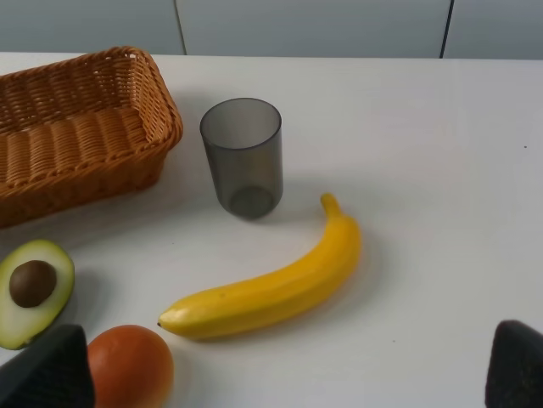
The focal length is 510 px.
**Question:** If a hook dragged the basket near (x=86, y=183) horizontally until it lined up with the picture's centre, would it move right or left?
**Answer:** Right.

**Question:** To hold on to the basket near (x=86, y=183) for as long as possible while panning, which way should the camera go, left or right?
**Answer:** Left.

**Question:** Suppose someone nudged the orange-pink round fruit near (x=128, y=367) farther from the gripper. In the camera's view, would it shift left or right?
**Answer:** Left.

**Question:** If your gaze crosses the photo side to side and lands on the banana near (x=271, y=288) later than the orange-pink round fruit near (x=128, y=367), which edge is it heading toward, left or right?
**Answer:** Right.

